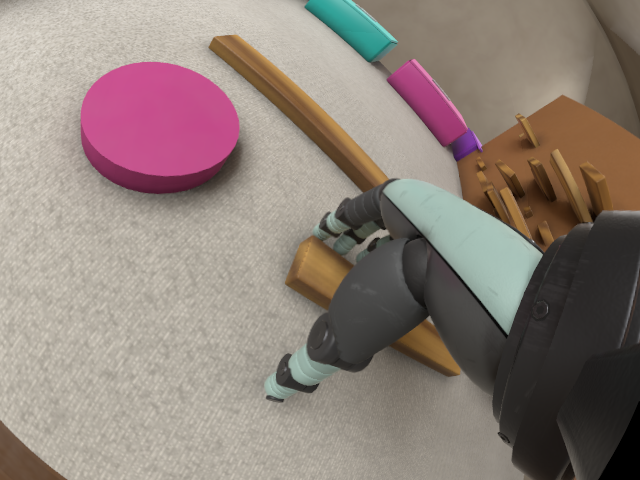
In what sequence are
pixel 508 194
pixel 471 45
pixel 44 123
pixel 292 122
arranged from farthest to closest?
pixel 471 45, pixel 508 194, pixel 292 122, pixel 44 123

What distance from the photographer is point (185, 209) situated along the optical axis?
6.19 inches

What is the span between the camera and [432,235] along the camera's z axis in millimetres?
72

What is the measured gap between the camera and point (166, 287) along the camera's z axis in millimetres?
131

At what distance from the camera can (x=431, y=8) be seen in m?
1.57

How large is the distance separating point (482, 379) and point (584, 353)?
0.105ft

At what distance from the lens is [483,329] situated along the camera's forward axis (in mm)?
47

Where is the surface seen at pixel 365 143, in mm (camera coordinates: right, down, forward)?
(66, -140, 367)

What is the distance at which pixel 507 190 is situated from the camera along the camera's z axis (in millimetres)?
325

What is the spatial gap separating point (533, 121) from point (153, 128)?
891mm

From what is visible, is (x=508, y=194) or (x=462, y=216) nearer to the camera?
(x=462, y=216)

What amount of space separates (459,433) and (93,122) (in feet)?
1.53

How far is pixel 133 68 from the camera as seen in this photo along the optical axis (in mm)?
142

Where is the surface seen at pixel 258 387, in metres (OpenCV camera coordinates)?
(-0.037, 0.088, 0.140)

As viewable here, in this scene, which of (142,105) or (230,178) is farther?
(230,178)

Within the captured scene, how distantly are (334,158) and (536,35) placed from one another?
9.083ft

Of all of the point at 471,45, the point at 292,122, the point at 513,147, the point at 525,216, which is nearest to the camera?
the point at 292,122

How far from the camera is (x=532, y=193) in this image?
1.377ft

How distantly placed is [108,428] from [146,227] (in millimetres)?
116

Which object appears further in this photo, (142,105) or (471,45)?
(471,45)

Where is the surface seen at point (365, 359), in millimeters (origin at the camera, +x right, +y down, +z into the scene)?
(17, 45, 92)

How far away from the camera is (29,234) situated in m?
0.08

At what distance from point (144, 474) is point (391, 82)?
2.915 ft
